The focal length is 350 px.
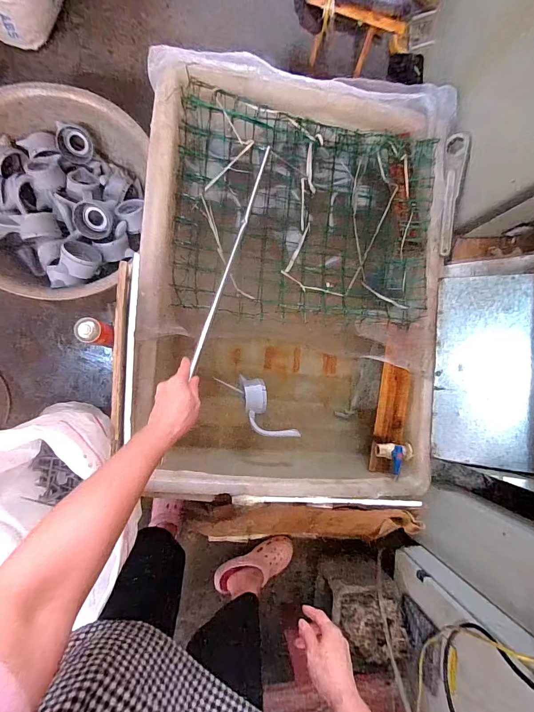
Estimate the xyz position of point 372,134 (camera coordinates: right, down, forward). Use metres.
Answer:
(0.298, -0.625, 0.986)

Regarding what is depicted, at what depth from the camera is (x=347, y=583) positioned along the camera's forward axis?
0.992 metres

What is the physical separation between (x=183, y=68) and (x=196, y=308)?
0.589m

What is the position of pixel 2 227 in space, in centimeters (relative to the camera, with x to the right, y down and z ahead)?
(-70.0, -34.1, 92.4)

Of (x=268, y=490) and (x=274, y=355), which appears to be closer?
(x=268, y=490)

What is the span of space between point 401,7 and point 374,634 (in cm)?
172.7

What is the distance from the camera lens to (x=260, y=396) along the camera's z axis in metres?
0.913

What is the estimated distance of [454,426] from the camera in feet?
3.082

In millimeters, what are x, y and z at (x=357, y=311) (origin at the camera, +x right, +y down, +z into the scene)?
(253, -125, 977)

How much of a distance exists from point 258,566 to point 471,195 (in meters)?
1.255

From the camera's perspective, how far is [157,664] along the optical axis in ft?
1.723

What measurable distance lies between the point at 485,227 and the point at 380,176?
0.319 meters

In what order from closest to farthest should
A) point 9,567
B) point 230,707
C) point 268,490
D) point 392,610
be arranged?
point 9,567 → point 230,707 → point 268,490 → point 392,610

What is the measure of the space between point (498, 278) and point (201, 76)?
3.026ft

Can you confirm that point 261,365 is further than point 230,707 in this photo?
Yes

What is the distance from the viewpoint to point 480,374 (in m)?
0.937

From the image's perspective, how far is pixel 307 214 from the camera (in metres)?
0.990

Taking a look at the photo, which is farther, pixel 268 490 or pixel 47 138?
pixel 47 138

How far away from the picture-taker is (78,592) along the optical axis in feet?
1.019

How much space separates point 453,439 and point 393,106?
3.026ft

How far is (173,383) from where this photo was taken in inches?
19.59

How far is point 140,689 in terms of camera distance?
47.3 cm

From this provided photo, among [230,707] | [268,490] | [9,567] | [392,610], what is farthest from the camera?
[392,610]
